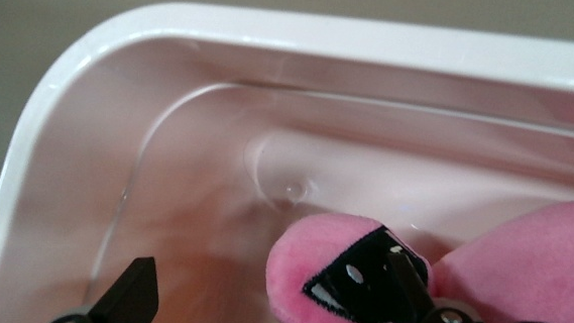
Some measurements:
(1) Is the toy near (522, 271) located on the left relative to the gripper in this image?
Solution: No.
